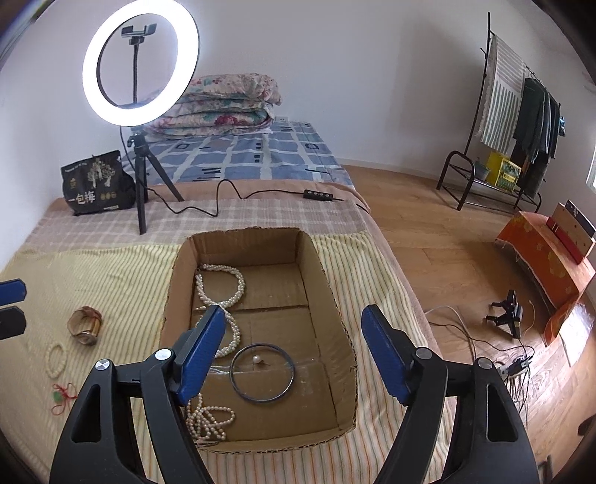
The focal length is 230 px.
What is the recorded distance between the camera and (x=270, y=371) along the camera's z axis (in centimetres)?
22.0

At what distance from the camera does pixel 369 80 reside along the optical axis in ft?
3.963

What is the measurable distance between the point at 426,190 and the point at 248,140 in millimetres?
1330

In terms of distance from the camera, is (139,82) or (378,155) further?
(378,155)

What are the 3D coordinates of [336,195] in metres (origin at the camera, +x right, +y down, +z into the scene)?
(0.107, -0.127, 0.544)

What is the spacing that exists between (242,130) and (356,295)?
1009mm

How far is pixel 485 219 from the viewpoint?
1306 millimetres

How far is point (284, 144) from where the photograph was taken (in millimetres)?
931

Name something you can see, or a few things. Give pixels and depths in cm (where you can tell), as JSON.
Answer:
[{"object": "brown watch", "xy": [86, 326]}, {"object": "small pearl strand", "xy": [209, 419]}, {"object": "cardboard box", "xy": [328, 298], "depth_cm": 24.1}, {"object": "red string charm", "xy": [62, 396]}, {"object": "dark ring bangle", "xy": [262, 372]}, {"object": "black bag", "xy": [97, 184]}]

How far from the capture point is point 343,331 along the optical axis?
0.204 metres

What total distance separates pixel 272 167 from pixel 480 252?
3.921ft

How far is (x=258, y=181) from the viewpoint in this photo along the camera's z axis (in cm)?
56.7

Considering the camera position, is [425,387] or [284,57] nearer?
[425,387]

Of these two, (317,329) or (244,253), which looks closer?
(317,329)

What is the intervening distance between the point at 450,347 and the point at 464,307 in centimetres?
22.2

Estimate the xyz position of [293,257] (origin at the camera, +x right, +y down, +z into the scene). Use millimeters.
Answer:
(1, 14, 340)

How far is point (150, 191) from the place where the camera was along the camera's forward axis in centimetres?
51.2

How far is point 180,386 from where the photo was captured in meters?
0.060
